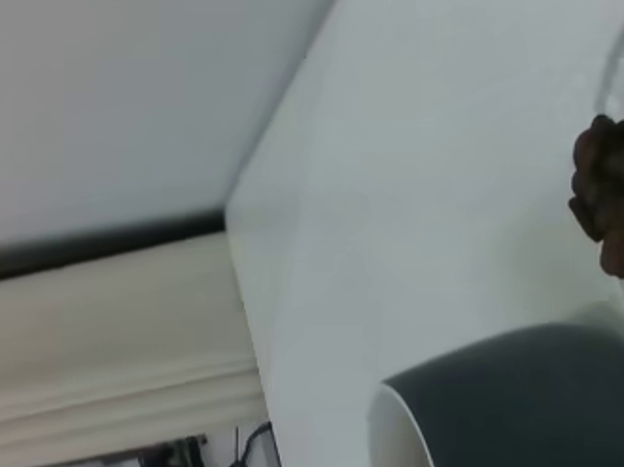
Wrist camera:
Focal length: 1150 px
- What's the z-distance of pixel (388, 275) from the camera?
- About 63.2 cm.
- Depth-wise, pixel (67, 335) or pixel (12, 97): which comes first?
- Pixel (12, 97).
- farther from camera: pixel (396, 224) or pixel (180, 229)?
- Pixel (180, 229).
- For this photo, is pixel (50, 91) or pixel (207, 362) closer to the camera?
- Pixel (50, 91).
